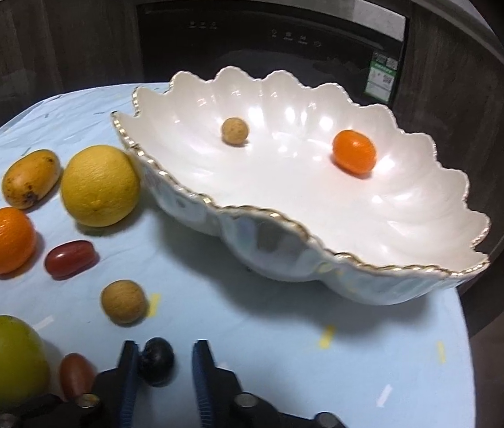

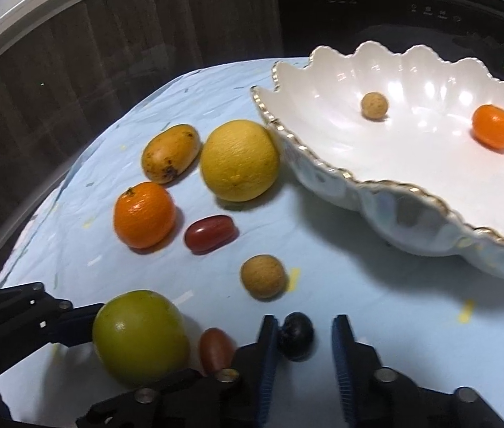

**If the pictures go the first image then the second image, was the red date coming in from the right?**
no

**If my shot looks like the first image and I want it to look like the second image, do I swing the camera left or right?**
left

